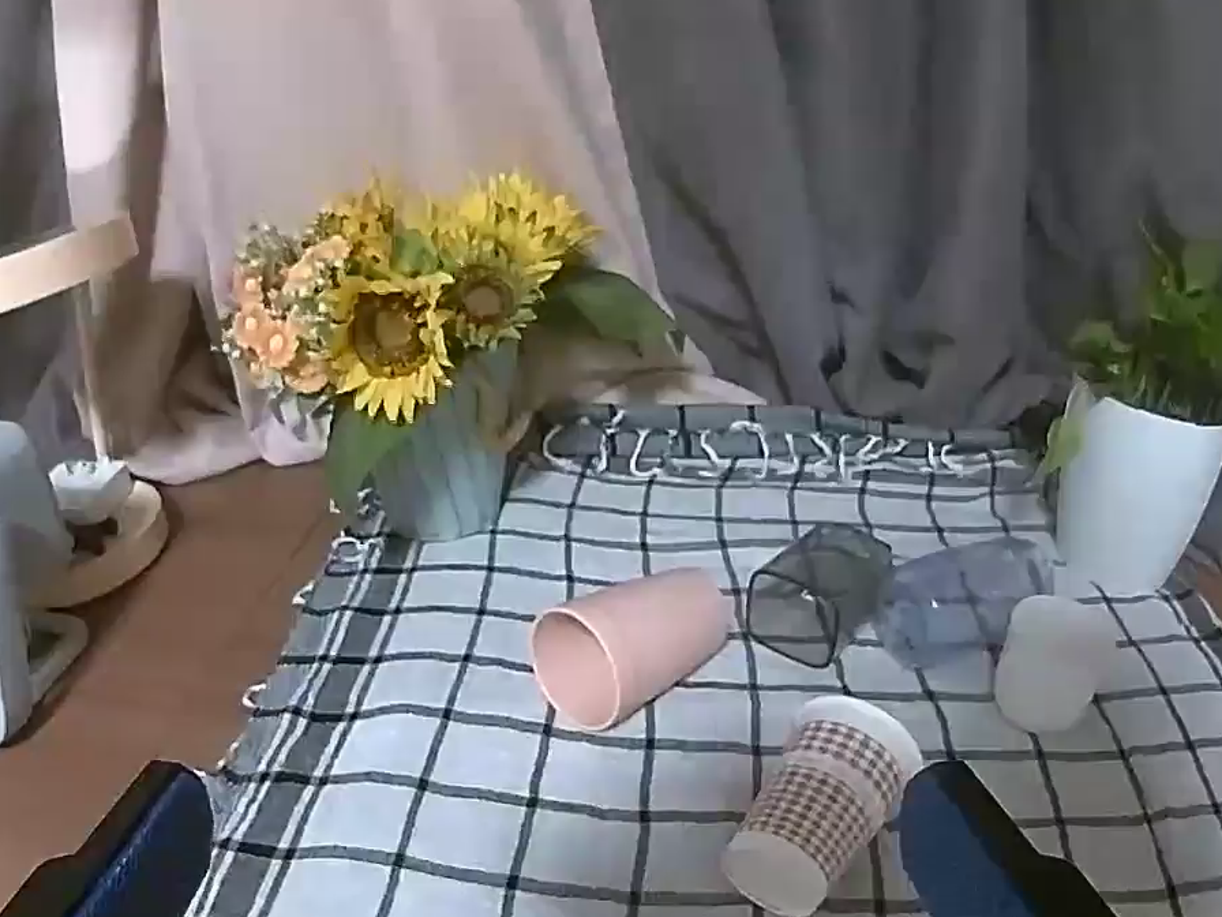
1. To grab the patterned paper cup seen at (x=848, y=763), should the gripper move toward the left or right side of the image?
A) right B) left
A
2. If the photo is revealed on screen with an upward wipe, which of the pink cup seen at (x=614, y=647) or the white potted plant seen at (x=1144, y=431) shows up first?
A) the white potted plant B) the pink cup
B
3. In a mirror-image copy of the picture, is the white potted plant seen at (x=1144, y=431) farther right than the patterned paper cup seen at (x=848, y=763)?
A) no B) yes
A
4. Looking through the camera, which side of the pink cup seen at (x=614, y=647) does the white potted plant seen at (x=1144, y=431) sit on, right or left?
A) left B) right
B
